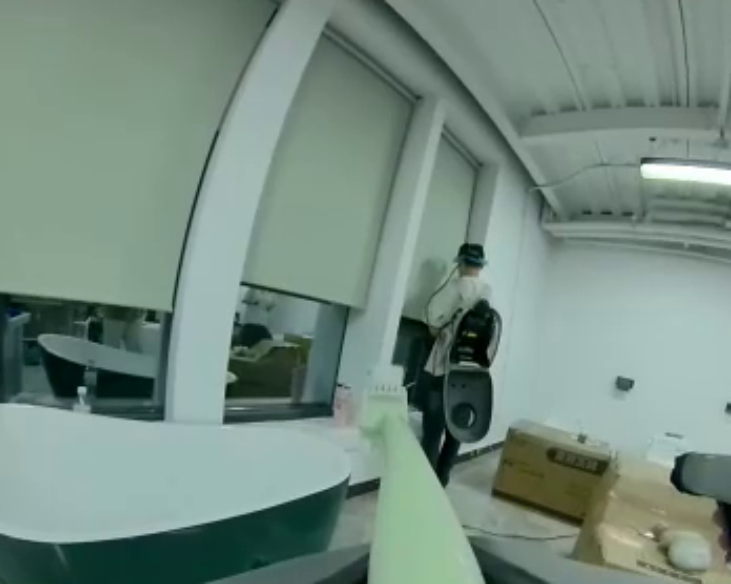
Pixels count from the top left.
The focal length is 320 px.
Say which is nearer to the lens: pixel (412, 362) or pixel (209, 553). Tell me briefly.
Pixel (209, 553) is closest.
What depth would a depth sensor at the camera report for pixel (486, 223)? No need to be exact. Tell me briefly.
The depth is 2.4 meters.
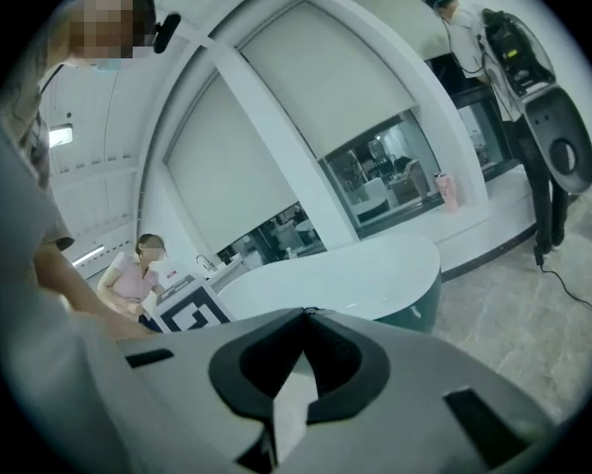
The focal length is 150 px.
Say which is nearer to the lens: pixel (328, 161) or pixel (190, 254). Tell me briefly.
Pixel (328, 161) is closest.
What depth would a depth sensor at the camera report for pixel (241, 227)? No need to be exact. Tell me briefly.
The depth is 1.5 meters.
